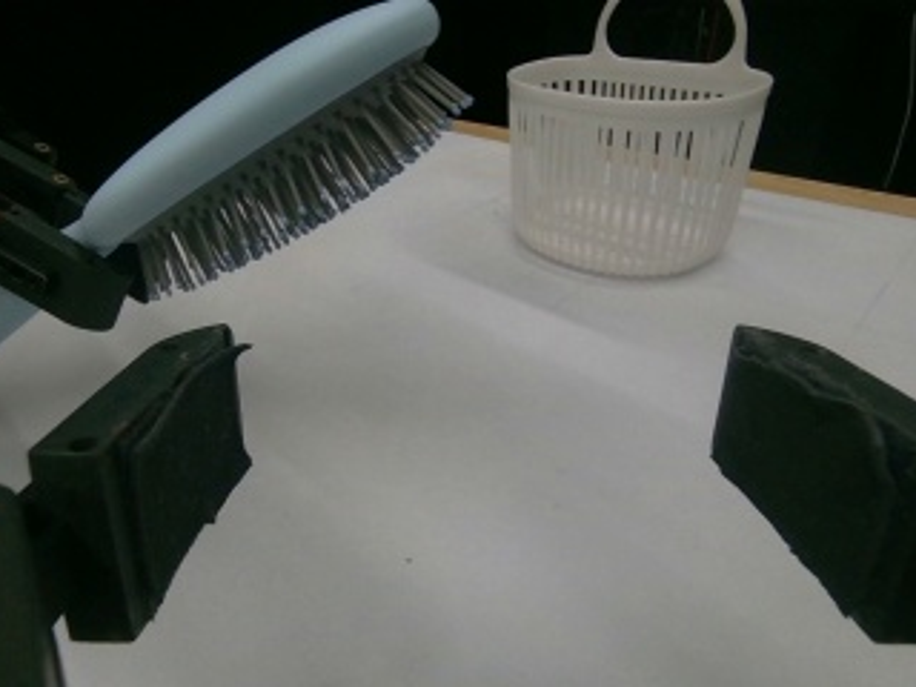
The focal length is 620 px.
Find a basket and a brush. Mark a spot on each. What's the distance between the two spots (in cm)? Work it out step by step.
Basket: pixel (634, 130), depth ≈ 28.5 cm
Brush: pixel (316, 124), depth ≈ 16.3 cm
Offset across the image ≈ 13.0 cm
Depth offset = 28.5 − 16.3 = 12.2 cm
Total distance = √(offset across the image² + depth offset²) = √(13.0² + 12.2²) = 17.8 cm
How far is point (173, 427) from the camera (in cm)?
7.4
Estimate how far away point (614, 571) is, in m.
0.19
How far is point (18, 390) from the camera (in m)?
0.28
